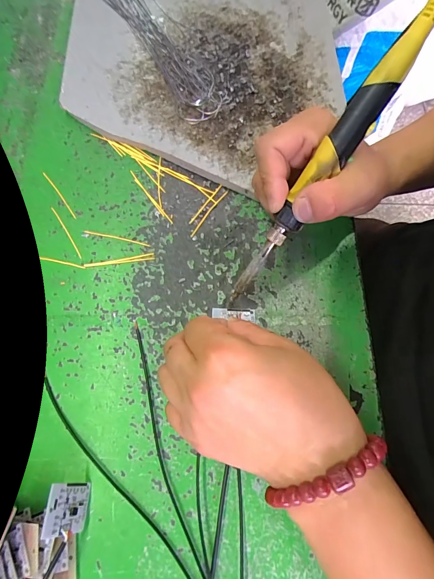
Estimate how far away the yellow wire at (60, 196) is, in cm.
26.8
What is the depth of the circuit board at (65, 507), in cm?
18.7
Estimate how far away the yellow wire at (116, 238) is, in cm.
25.8
